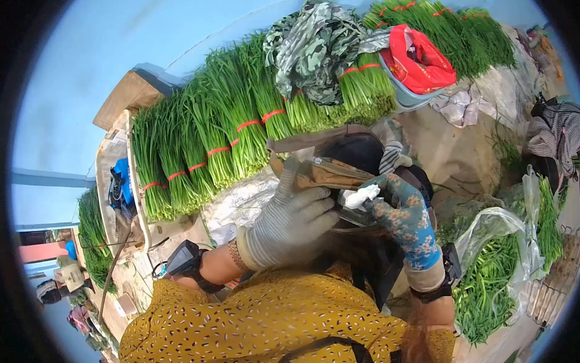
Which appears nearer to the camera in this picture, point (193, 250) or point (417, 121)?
point (193, 250)

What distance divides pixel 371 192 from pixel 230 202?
0.738m

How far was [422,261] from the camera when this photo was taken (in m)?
0.186

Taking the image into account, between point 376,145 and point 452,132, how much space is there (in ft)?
2.483

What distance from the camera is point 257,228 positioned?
0.263 meters

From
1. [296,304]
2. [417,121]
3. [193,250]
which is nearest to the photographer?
[296,304]

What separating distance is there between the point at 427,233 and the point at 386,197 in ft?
0.240

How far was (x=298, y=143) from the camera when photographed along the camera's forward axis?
337 mm

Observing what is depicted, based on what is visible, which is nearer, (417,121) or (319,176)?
(319,176)

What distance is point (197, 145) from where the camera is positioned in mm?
677

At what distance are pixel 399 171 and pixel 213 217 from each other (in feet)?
2.663

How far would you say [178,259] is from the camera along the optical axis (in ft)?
0.796

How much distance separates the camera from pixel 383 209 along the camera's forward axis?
207 millimetres

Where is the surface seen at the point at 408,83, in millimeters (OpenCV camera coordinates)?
(380, -324, 475)

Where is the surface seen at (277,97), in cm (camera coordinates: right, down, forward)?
(-4.2, -26.7, 56.9)

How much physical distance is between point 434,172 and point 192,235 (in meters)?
1.253

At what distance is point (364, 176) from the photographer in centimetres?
27.6

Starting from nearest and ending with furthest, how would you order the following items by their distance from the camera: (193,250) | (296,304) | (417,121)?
(296,304) → (193,250) → (417,121)

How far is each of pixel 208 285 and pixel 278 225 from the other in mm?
173

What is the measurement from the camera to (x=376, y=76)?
49.0 centimetres

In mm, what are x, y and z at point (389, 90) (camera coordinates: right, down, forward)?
(304, -288, 491)

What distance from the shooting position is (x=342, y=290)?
0.243 metres
